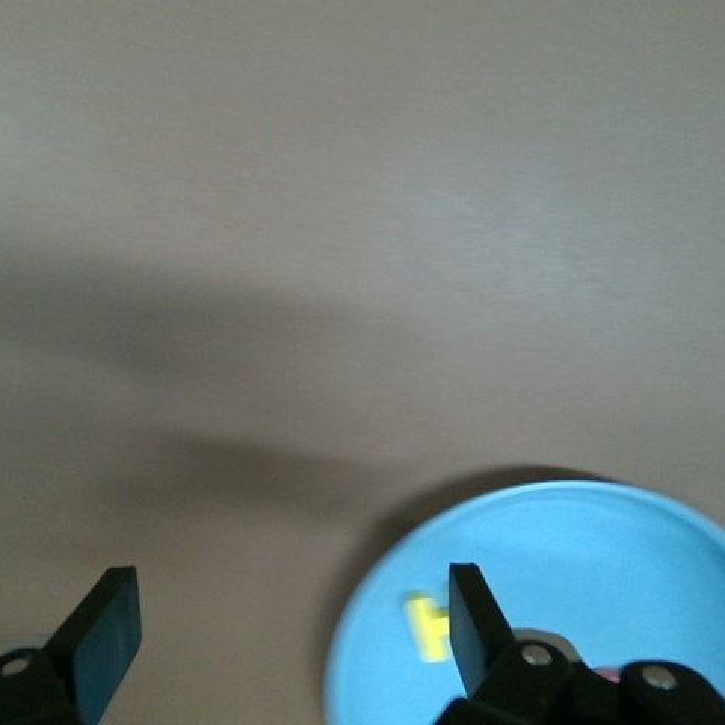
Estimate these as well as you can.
the blue plate at pixel 612,567 side relative to gripper (left/right): Right
remaining stroke from fingertips to the blue plate at pixel 612,567: 9 centimetres
